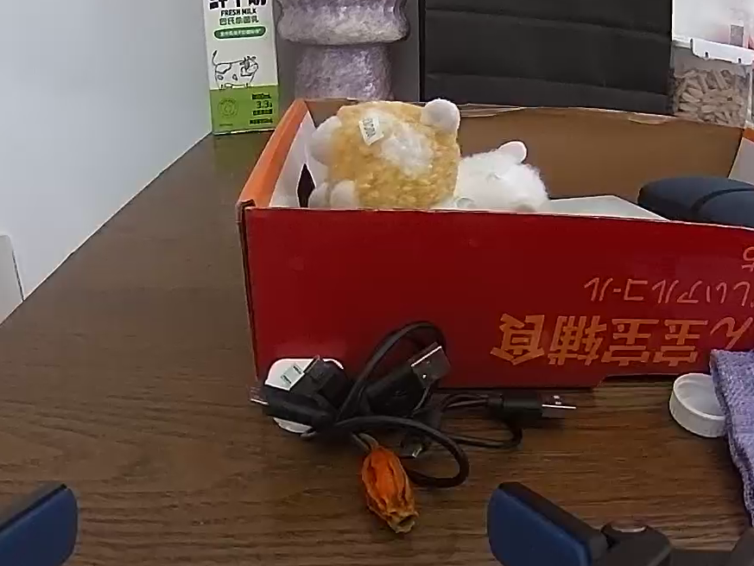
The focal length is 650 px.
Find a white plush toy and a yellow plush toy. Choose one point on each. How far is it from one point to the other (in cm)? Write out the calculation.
White plush toy: at (492, 181), depth: about 29.4 cm
Yellow plush toy: at (386, 155), depth: about 24.1 cm
Offset across the image: about 6.1 cm
Depth offset = 29.4 - 24.1 = 5.3 cm
Total distance = sqrt(offset across the image^2 + depth offset^2) = sqrt(6.1^2 + 5.3^2) = 8.1 cm
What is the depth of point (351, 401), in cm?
19.9
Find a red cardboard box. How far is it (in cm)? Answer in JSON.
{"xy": [545, 299], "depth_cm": 21.1}
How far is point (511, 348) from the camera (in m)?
0.22
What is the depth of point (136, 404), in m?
0.24
